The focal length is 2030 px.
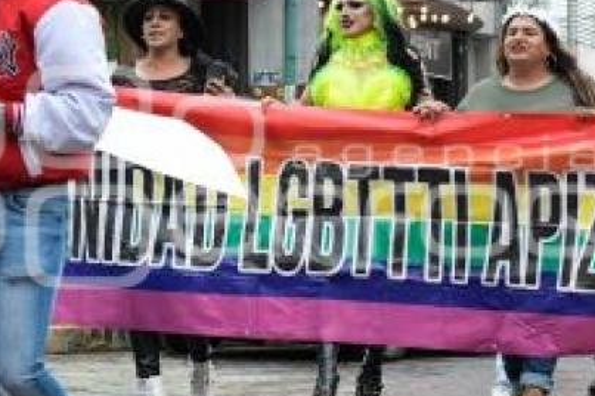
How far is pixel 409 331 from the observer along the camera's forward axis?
29.5 feet

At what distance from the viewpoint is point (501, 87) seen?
956 cm

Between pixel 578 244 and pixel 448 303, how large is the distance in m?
0.64

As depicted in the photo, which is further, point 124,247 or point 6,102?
point 124,247

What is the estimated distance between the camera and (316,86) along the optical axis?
9447 mm

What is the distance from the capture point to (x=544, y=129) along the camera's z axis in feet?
30.3

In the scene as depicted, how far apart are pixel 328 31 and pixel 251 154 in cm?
67

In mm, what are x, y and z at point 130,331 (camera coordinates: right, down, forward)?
(-772, 618, 9396)

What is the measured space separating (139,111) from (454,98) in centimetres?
2296

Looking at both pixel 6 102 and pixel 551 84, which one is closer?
pixel 6 102

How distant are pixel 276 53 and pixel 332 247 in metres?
15.4

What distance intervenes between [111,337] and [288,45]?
3356mm

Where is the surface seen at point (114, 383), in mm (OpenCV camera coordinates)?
(-1125, 1138, 12479)

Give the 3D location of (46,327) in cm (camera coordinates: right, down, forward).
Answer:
(-70, 36, 569)

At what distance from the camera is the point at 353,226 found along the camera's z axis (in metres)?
9.19

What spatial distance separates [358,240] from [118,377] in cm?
429

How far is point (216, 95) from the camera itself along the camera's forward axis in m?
9.56

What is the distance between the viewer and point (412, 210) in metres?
9.20

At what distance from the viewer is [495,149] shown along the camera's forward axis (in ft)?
30.2

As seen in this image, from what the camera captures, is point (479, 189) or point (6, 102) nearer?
point (6, 102)

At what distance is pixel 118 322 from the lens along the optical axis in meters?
9.26
